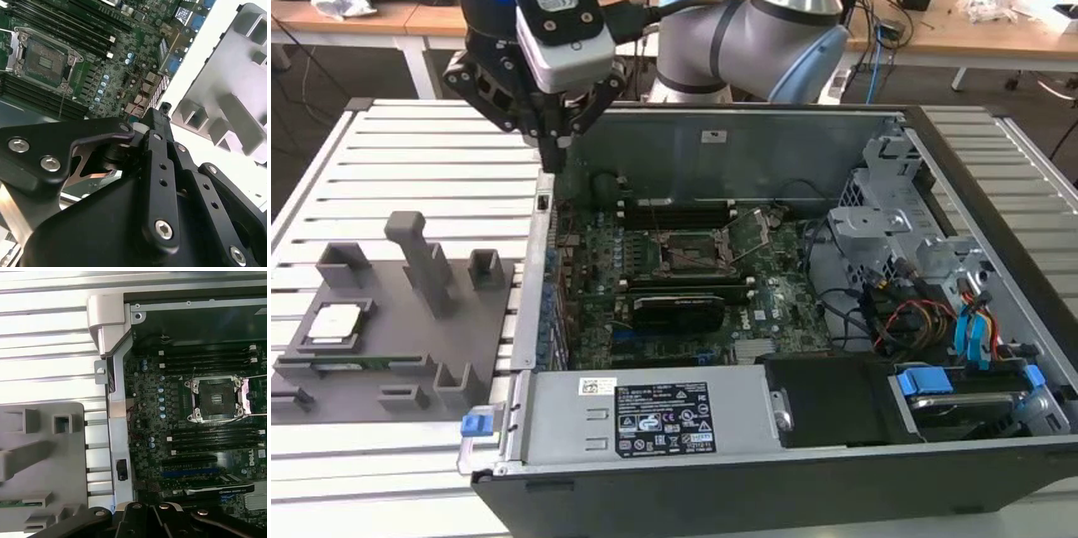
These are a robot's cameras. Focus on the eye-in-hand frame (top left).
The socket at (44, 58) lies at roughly 330 mm from the camera.
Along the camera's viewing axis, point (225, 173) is 456 mm out.
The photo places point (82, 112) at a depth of 377 mm.
